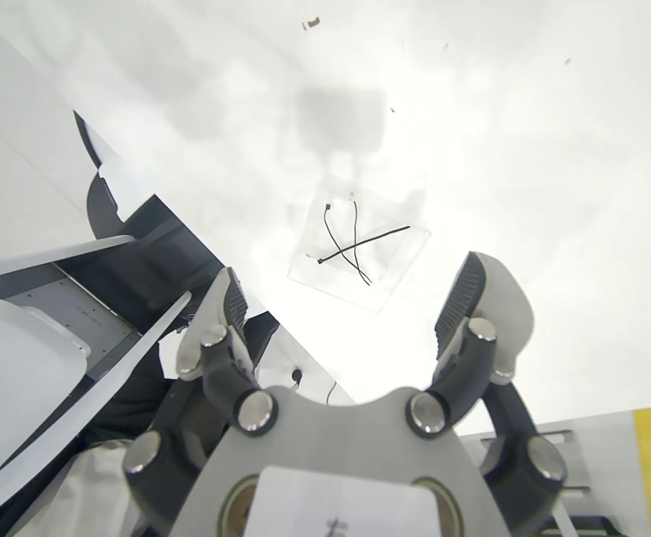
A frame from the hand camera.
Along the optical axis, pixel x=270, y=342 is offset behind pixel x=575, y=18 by 1.184m.
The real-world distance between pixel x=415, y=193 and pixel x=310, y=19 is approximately 0.141m.
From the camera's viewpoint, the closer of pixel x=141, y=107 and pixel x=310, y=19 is pixel x=310, y=19.
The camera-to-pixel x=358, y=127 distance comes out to 0.177m.
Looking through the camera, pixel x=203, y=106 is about 0.185m away.
